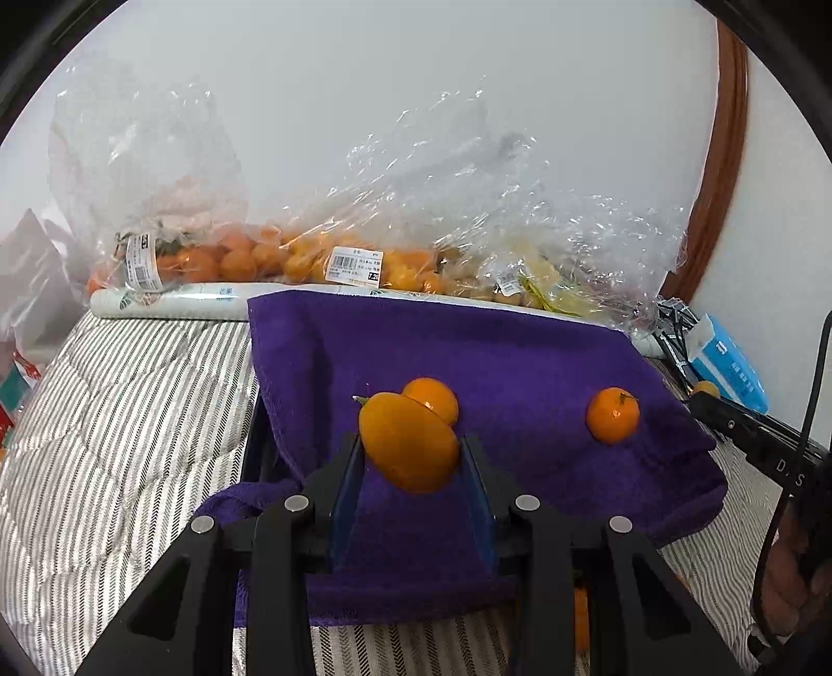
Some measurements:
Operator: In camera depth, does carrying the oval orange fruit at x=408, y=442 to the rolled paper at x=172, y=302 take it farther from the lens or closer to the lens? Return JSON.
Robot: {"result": "farther"}
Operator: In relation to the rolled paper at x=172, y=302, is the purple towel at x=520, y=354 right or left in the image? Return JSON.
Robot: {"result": "right"}
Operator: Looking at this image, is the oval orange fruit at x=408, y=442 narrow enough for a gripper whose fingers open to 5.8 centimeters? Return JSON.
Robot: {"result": true}
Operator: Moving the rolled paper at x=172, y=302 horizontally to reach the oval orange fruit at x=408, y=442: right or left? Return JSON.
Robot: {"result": "right"}
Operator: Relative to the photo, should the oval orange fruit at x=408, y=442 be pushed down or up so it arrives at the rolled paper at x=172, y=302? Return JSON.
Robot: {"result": "up"}
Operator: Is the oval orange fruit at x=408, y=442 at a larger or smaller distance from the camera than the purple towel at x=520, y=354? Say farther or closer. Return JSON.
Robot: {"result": "closer"}
